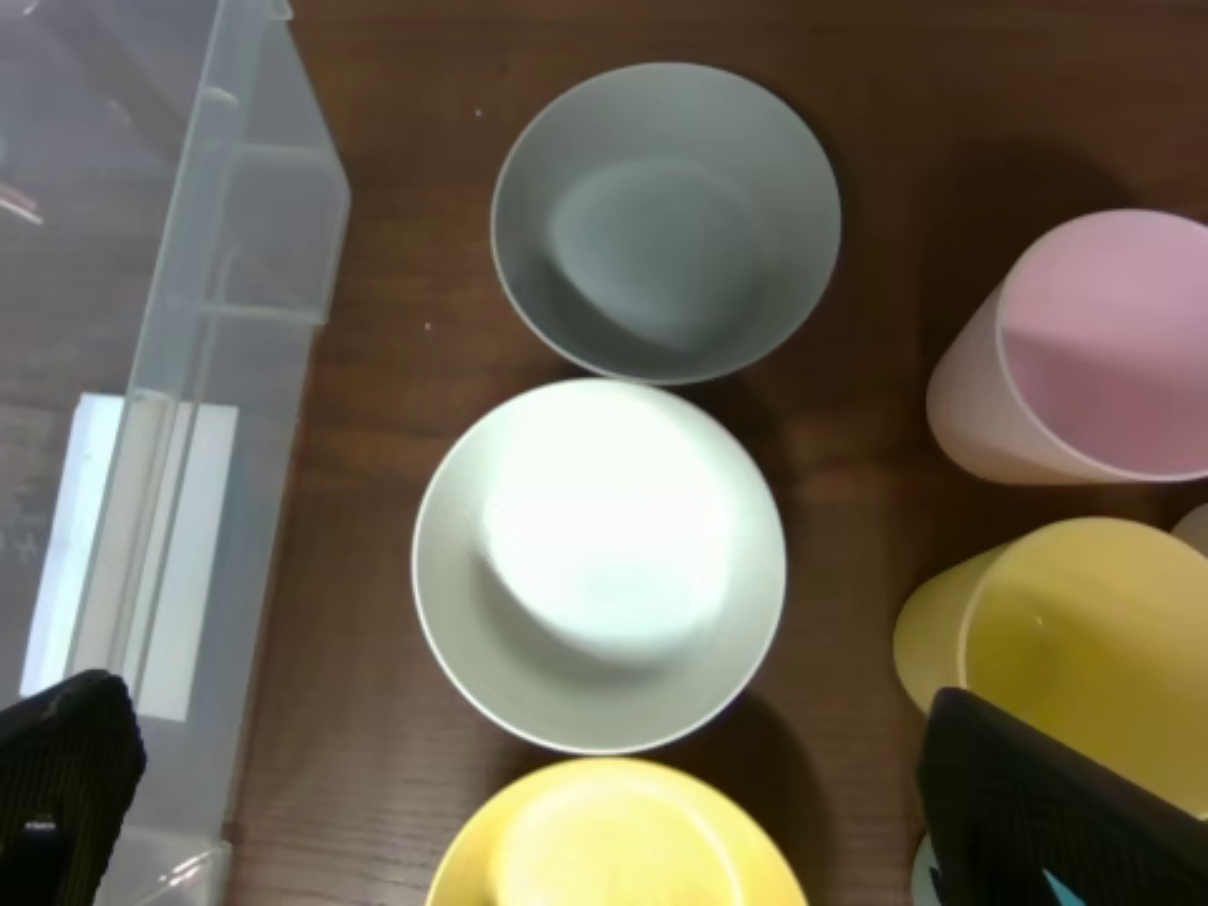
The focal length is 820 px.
the white bowl located at 600,542 span across:
11.9 centimeters
range to the pink cup:
27.4 centimeters
line length the yellow bowl located at 610,831 to the pink cup located at 1118,373:
23.5 centimeters
distance camera to the yellow bowl located at 610,831:
28.6 centimeters
